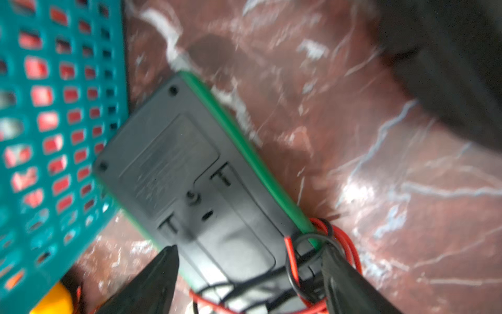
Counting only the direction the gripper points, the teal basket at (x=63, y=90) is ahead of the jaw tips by 3 cm.
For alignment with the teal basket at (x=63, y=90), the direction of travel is left.
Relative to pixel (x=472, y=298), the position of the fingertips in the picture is higher.
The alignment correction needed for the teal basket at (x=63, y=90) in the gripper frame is 9 cm to the left and 8 cm up.
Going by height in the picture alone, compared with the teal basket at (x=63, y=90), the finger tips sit lower.
